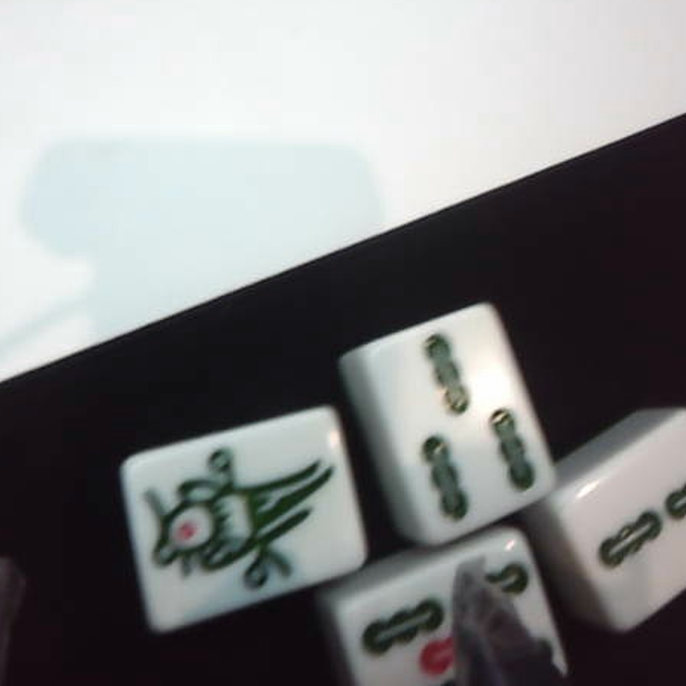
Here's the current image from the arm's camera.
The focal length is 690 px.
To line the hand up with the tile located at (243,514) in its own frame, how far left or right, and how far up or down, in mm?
1 to the left / 21 down

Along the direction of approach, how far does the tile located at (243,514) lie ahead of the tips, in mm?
37

